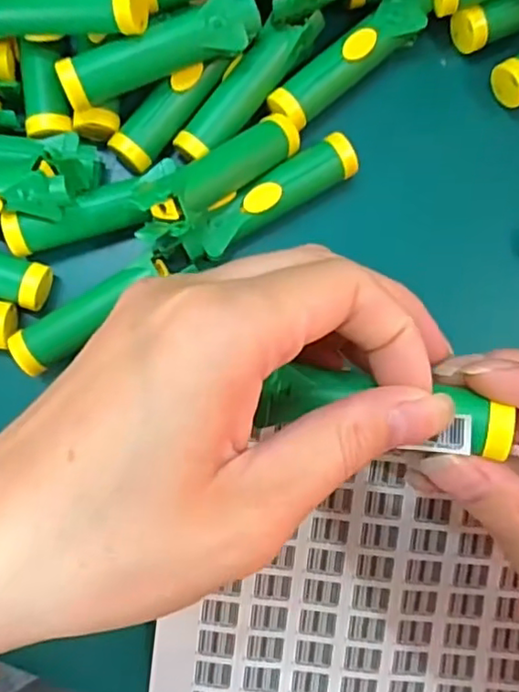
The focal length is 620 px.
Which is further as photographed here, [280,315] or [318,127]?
[318,127]

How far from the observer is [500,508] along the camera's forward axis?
17.7 cm

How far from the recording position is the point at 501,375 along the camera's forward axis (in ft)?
0.556

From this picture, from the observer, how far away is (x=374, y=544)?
251mm

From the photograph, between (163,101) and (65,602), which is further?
(163,101)

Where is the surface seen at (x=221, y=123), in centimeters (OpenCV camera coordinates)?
(-1.6, -9.4, 25.8)

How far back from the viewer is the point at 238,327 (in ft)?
0.429

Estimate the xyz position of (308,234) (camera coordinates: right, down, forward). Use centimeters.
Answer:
(2.2, -5.0, 27.5)

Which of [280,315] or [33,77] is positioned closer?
[280,315]

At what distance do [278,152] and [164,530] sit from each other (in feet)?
0.583

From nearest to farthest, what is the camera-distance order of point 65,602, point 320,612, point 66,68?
1. point 65,602
2. point 66,68
3. point 320,612

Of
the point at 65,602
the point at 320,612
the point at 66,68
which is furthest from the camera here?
the point at 320,612

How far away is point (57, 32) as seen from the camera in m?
0.242

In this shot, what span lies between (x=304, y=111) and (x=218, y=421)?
0.173m

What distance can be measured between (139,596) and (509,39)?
0.269 meters

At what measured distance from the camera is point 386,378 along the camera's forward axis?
0.563 ft

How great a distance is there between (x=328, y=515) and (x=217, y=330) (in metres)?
0.145

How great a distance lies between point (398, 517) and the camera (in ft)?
0.822

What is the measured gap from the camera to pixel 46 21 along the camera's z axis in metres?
0.238

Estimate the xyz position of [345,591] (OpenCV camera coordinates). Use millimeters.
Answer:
(35, 100, 254)

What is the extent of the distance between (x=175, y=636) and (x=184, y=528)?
0.496 feet

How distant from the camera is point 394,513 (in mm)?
251
